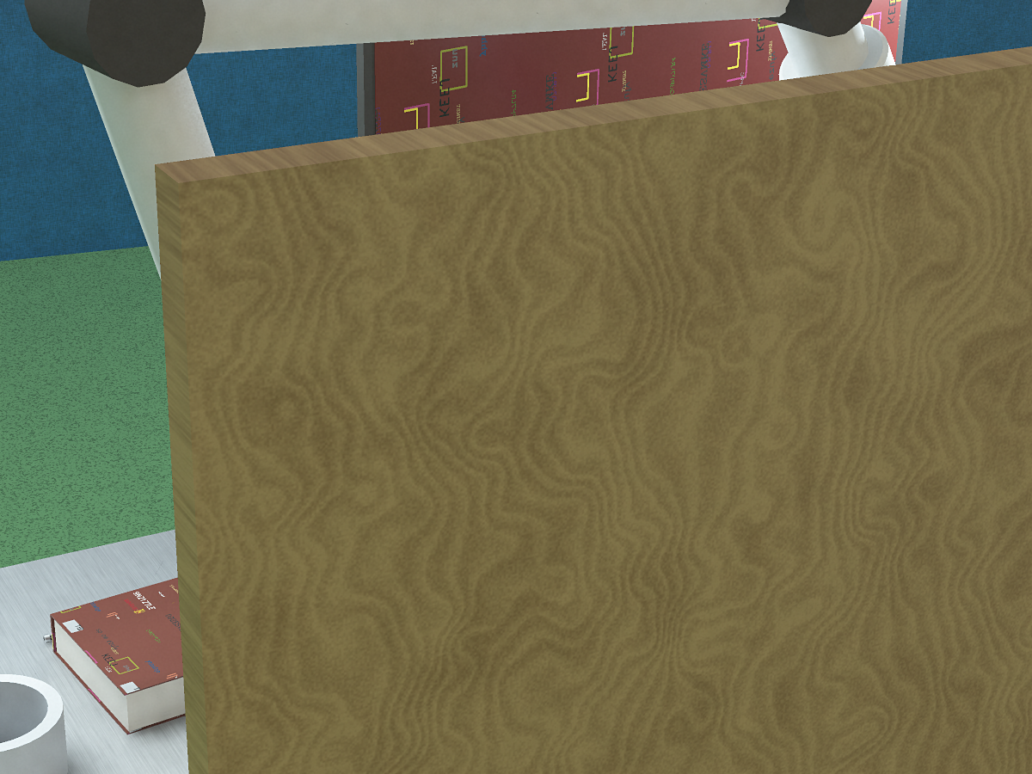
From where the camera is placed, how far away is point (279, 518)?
63.1cm

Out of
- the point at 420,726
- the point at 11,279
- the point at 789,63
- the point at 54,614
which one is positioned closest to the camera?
the point at 420,726

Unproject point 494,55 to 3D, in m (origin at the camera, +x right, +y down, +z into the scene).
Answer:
(-0.015, -0.232, 1.401)

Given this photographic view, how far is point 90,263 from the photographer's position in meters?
4.519

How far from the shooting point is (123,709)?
136.4 cm

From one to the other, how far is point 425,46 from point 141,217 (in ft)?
1.217

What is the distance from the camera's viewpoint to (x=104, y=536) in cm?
332.4

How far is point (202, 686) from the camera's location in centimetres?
64.2

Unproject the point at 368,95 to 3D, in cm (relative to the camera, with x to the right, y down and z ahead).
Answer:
(-9.9, -19.5, 134.2)

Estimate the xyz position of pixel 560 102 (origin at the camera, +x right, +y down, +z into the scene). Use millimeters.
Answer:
(32, -207, 1457)

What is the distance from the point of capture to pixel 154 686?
4.473 feet

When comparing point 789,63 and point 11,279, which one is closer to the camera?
point 789,63

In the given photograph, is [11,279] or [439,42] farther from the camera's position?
[11,279]

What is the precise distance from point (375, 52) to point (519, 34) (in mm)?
126

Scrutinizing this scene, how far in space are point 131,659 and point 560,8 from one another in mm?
563

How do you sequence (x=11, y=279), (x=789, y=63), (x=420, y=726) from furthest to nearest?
(x=11, y=279), (x=789, y=63), (x=420, y=726)

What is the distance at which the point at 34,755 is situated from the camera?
1274 mm

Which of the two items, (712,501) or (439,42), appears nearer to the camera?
(712,501)

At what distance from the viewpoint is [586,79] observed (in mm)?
1467

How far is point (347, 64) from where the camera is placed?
4.637m

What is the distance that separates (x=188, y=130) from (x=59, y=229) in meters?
3.638

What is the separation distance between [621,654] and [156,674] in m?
0.716

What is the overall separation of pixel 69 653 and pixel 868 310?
2.852 ft
